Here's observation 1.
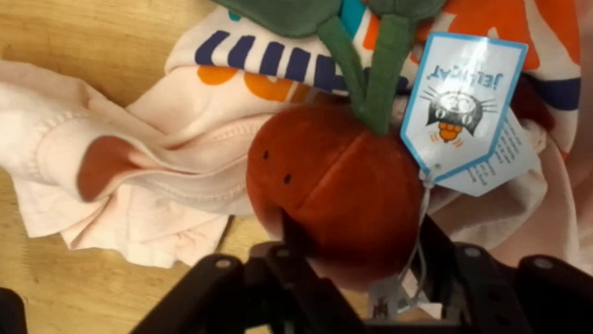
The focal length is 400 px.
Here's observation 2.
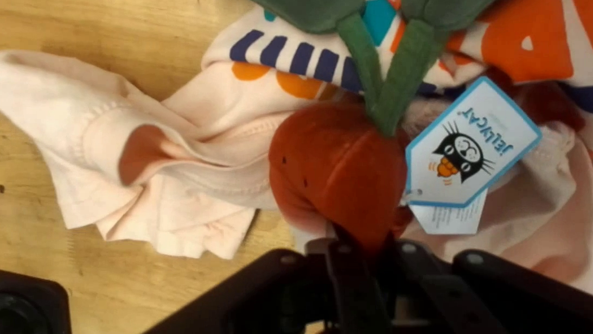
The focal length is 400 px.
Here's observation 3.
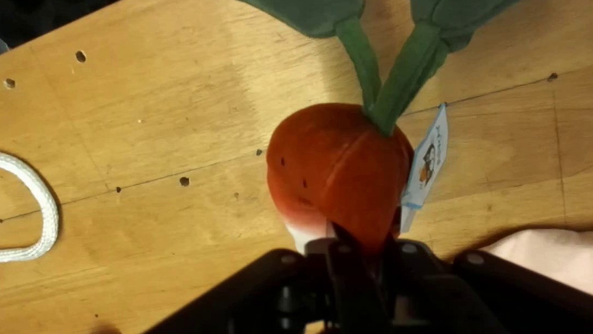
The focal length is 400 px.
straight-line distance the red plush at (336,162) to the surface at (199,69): 7.9 inches
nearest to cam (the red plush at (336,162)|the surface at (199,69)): the red plush at (336,162)
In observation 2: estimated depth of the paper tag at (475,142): 6.1 inches
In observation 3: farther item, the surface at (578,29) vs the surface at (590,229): the surface at (590,229)
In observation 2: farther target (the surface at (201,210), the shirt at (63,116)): the surface at (201,210)
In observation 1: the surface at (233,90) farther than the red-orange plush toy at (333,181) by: 1.8 inches
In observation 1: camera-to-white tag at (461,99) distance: 5.3 inches
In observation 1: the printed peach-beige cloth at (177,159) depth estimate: 7.1 inches
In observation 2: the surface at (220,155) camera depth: 8.0 inches
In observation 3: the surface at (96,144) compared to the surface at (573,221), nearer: the surface at (573,221)
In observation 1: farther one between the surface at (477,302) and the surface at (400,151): the surface at (400,151)
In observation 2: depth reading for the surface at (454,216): 6.6 inches
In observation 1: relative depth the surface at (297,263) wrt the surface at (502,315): 1.1 inches
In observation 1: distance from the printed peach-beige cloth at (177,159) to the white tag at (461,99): 4.7 inches
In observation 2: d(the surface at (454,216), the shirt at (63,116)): 7.1 inches
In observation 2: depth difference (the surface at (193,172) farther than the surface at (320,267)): 3.3 inches
